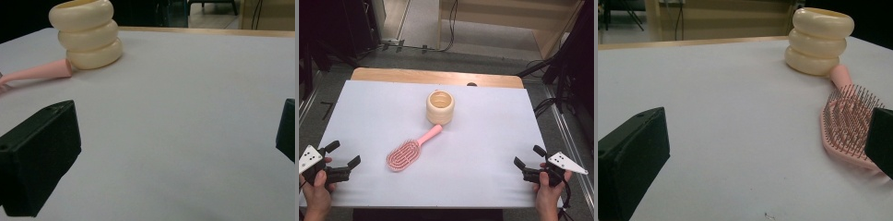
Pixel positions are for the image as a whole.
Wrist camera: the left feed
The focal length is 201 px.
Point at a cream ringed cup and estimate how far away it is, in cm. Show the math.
Location: (88, 31)
Opposite edges: (59, 41), (117, 26)
Size in pixels = √((117 - 59)² + (41 - 26)²) = 60 px
Real size ≈ 9.9 cm
Depth = focal length × real size / size in pixels = 201 × 9.9 / 60 = 33.2 cm
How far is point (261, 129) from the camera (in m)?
0.18
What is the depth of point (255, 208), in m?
0.13
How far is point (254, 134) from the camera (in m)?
0.18
